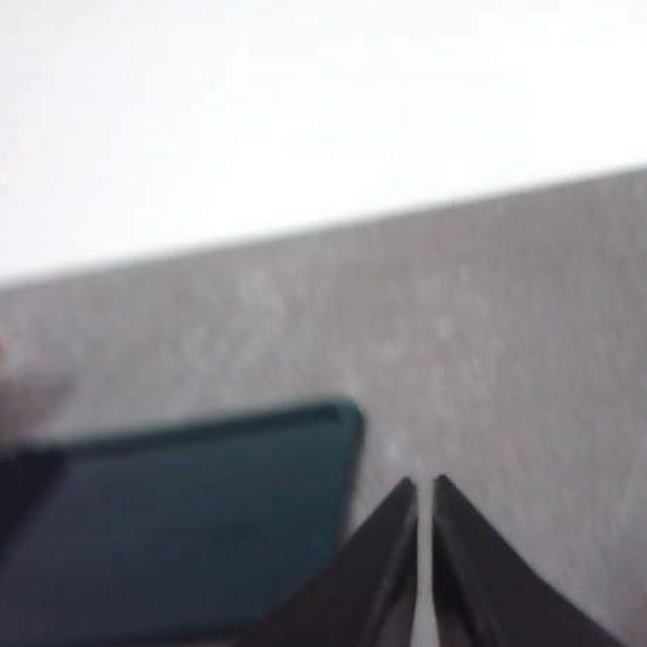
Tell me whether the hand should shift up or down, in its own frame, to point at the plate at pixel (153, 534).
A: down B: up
A: down

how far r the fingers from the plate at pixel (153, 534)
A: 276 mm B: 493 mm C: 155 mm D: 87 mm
A: 276 mm

